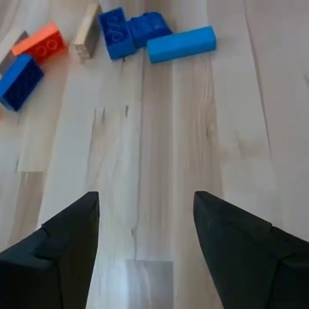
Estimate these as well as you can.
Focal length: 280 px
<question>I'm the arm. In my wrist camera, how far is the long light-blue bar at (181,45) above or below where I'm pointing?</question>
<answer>up by 0.068 meters</answer>
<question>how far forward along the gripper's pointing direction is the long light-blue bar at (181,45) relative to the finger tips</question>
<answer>0.243 meters</answer>
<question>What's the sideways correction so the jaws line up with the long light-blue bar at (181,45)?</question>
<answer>right by 0.059 meters</answer>
